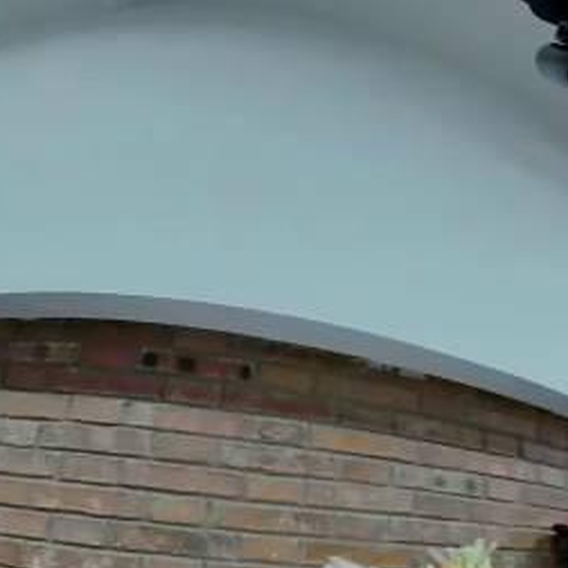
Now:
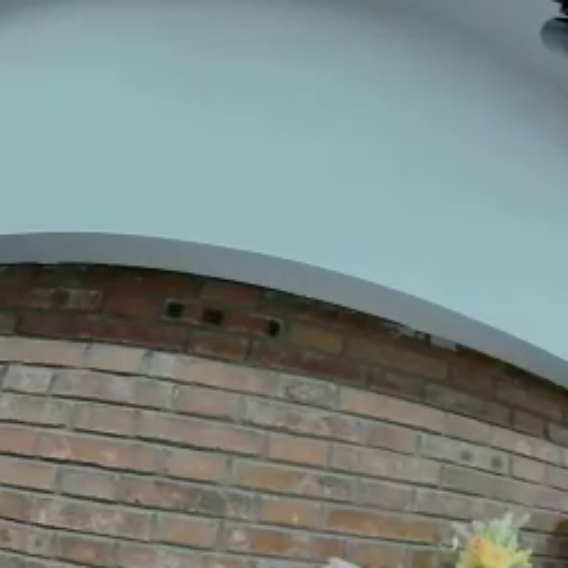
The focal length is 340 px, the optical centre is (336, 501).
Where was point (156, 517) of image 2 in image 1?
[142, 559]
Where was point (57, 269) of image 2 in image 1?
[36, 323]
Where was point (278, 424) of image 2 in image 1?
[253, 465]
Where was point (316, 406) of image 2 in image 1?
[290, 445]
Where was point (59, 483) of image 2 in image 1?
[50, 531]
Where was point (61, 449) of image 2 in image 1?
[50, 499]
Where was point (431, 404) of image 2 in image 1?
[403, 434]
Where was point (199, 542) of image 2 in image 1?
out of view
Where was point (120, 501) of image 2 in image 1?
[108, 546]
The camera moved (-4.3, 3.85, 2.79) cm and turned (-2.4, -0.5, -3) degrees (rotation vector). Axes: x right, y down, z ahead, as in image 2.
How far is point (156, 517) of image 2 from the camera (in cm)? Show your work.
Same point in image 1: (142, 559)
Lens distortion: too large to triangulate
Depth by eye ≈ 56.4 cm
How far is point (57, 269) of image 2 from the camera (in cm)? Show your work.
Same point in image 1: (36, 323)
Lens distortion: too large to triangulate
Depth by eye ≈ 50.7 cm
